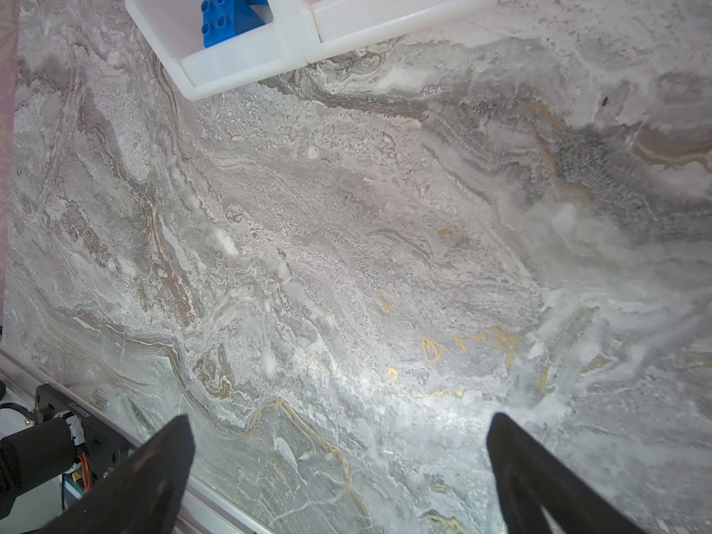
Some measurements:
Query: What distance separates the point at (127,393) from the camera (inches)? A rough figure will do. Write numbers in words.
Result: Thirteen inches.
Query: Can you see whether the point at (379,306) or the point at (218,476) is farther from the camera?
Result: The point at (218,476).
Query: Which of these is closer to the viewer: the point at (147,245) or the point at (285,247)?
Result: The point at (285,247).
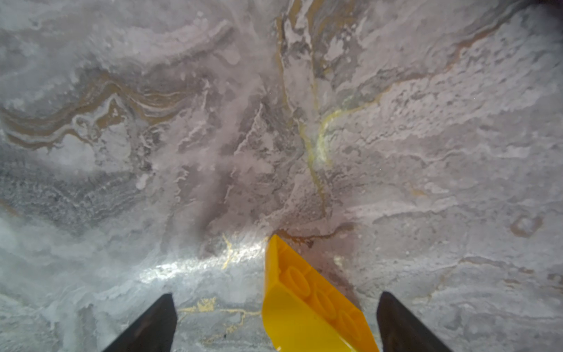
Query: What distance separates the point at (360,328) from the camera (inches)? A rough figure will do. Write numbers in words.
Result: Four inches.
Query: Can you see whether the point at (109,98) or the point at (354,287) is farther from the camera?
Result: The point at (354,287).
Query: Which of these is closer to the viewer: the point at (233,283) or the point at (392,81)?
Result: The point at (392,81).
